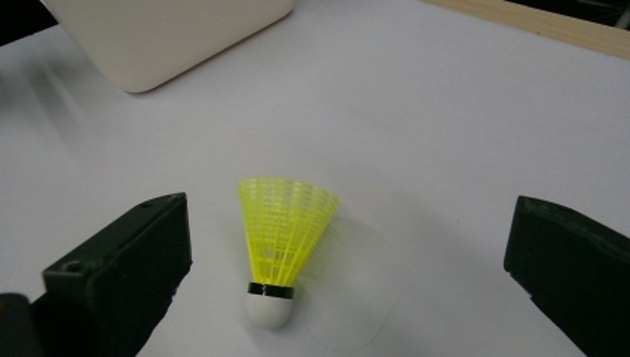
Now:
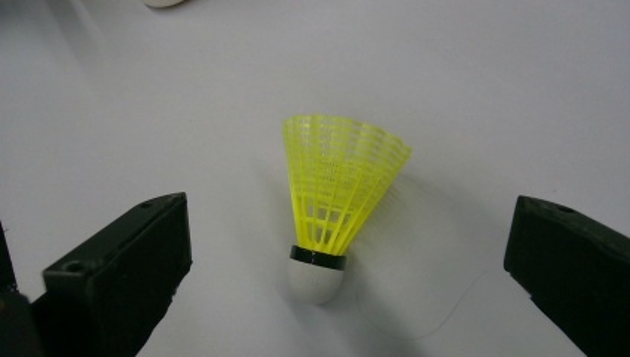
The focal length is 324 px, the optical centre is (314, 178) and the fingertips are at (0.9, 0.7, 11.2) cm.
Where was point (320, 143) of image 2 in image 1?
[263, 198]
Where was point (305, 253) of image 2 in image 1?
[258, 287]
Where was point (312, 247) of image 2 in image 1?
[264, 281]
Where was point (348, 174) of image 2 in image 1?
[287, 221]
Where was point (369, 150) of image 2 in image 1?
[301, 201]
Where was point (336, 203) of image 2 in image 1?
[279, 244]
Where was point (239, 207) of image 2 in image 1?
[205, 256]
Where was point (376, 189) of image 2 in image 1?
[311, 231]
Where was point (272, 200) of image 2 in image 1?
[233, 248]
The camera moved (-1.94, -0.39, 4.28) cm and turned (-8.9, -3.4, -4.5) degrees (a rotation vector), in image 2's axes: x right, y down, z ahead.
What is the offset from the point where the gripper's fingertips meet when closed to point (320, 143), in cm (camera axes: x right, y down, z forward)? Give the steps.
Match in image 1: (263, 198)
Lens distortion: small
Without the rotation = (263, 198) rotated by (8.9, 3.4, 4.5) degrees = (283, 144)
Disparity in x = 283 - 320 = -37 px
Pixels from centre = 283 - 314 = -31 px
Depth = (focal length * move right - pixels from centre * move ahead) / disparity = (324 * (-1.94) - (-31) * 4.28) / (-37) = (-628.56 - (-132.68)) / (-37) = -495.88 / (-37) = 13.4 cm
Right of the camera = (x - centre x) * depth / focal length = (320 - 314) * 13.4 / 324 = 0.2 cm
Down from the camera = (y - centre y) * depth / focal length = (143 - 178) * 13.4 / 324 = -1.4 cm
Offset = (right, down, depth) - fingertips = (0.2, -1.4, 13.4) - (0.9, 0.7, 11.2) = (-0.7, -2.1, 2.2) cm
Would the fingertips close on that exact spot? no
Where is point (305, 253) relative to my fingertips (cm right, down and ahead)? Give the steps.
Match in image 1: (258, 287)
Lens distortion: small
Without the rotation = (258, 287) rotated by (8.9, 3.4, 4.5) degrees = (273, 229)
Disparity in x = 273 - 305 = -32 px
Pixels from centre = 273 - 314 = -41 px
Depth = (focal length * move right - pixels from centre * move ahead) / disparity = (324 * (-1.94) - (-41) * 4.28) / (-32) = (-628.56 - (-175.48)) / (-32) = -453.08 / (-32) = 14.2 cm
Right of the camera = (x - centre x) * depth / focal length = (305 - 314) * 14.2 / 324 = -0.4 cm
Down from the camera = (y - centre y) * depth / focal length = (253 - 178) * 14.2 / 324 = 3.3 cm
Offset = (right, down, depth) - fingertips = (-0.4, 3.3, 14.2) - (0.9, 0.7, 11.2) = (-1.3, 2.6, 3.0) cm
Would the fingertips close on that exact spot? no
